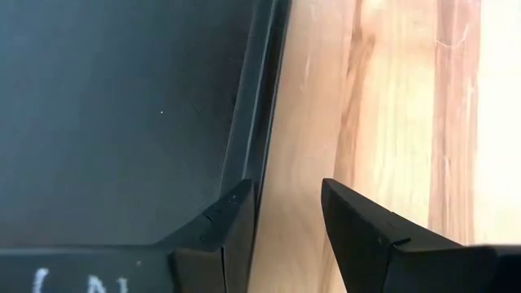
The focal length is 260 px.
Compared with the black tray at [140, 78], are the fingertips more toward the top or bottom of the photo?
bottom

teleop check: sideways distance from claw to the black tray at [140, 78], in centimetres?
left by 7.5

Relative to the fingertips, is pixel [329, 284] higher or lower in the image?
lower

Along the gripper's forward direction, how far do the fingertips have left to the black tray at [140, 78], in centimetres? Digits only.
4.6

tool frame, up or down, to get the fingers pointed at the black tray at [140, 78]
up

